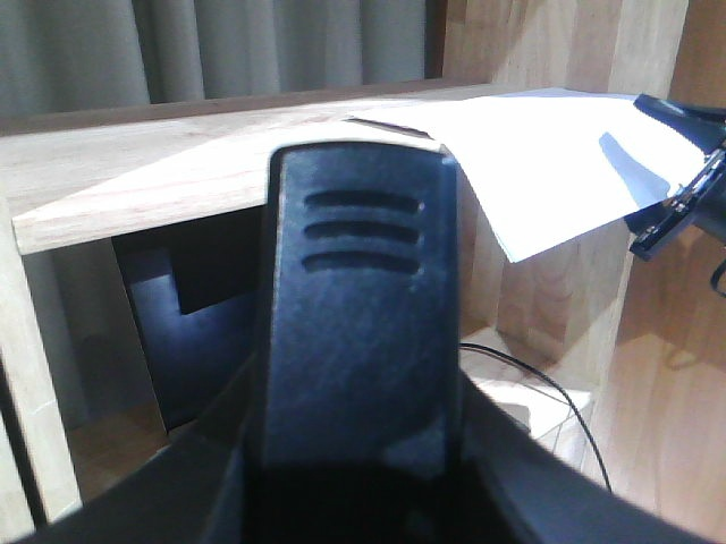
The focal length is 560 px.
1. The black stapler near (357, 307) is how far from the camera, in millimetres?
87
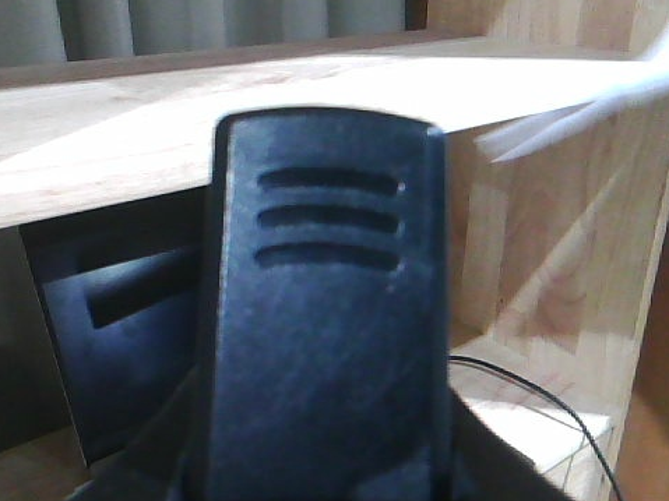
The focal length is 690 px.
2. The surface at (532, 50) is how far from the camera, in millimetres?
581
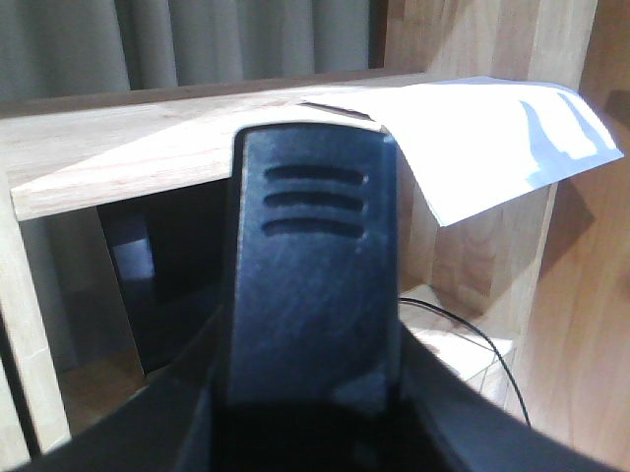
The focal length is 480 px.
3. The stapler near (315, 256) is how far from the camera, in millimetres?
84
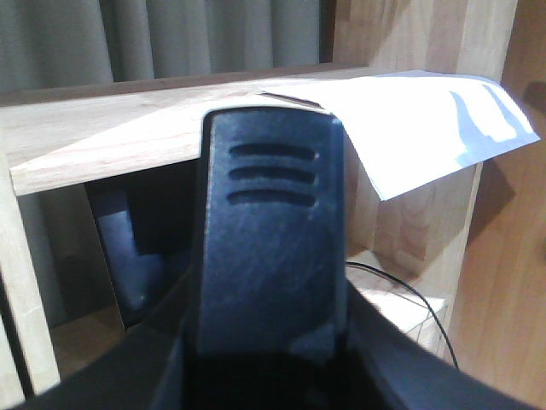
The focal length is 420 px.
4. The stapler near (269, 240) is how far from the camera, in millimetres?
84
